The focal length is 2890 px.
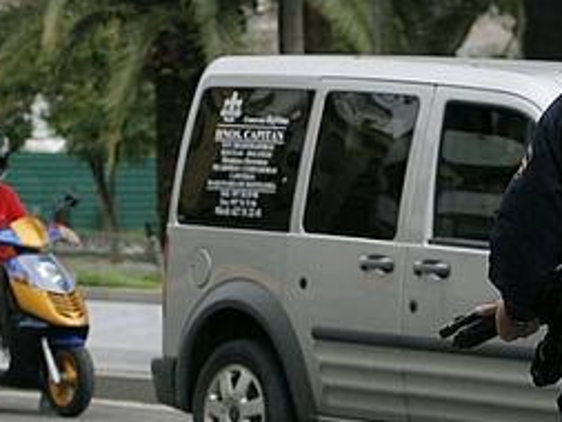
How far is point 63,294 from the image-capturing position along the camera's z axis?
632 inches

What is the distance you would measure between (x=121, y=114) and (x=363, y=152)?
17953 millimetres

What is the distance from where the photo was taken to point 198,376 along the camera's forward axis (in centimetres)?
1247

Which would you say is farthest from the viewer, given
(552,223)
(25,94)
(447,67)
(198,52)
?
(25,94)

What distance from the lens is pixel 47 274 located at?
16185 millimetres

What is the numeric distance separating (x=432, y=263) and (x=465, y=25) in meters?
18.7

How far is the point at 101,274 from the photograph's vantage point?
1232 inches

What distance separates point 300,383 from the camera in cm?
1190

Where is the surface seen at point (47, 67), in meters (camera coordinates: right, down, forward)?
(-2.65, -1.63, 32.85)

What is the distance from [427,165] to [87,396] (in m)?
4.93

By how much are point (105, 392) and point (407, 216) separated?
254 inches

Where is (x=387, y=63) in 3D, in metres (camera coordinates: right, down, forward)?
(0.44, -0.61, 11.99)

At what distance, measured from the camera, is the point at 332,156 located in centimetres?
1206

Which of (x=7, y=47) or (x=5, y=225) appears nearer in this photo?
(x=5, y=225)

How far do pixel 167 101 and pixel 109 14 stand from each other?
1.07 m

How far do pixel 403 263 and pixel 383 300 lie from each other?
0.19 meters

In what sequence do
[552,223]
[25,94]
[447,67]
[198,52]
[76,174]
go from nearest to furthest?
[552,223], [447,67], [198,52], [25,94], [76,174]

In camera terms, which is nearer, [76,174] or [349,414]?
[349,414]

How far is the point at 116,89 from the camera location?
28.7 metres

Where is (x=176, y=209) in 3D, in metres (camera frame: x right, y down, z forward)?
(-0.46, 0.00, 12.76)

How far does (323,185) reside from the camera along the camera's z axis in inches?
475

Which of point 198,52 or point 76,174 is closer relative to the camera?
point 198,52

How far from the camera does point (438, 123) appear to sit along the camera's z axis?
11.6 metres
